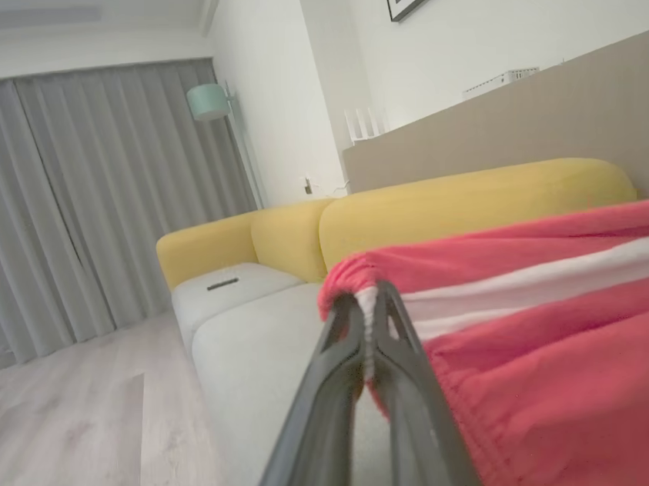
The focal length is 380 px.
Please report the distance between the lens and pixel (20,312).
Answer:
roughly 309.3 cm
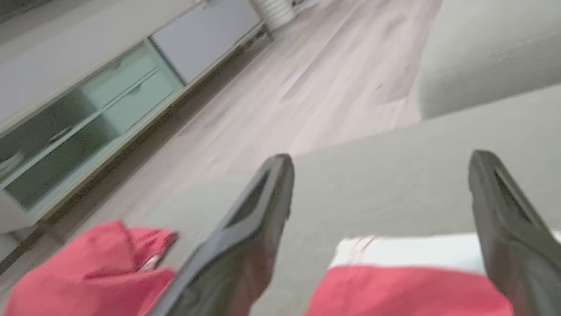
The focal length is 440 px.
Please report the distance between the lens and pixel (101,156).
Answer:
roughly 222.7 cm
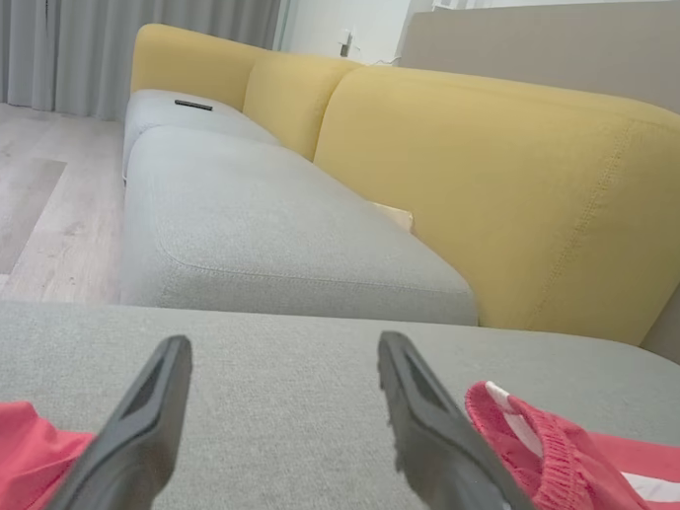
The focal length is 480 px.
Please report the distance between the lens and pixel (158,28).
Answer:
roughly 270.2 cm
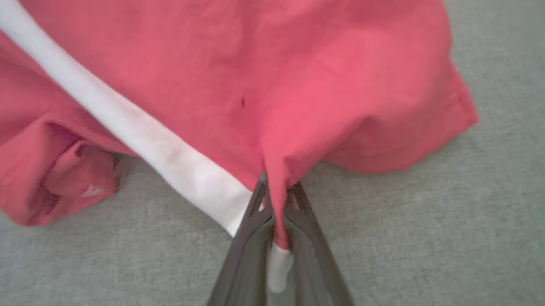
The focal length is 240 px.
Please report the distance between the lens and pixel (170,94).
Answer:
roughly 10.9 cm
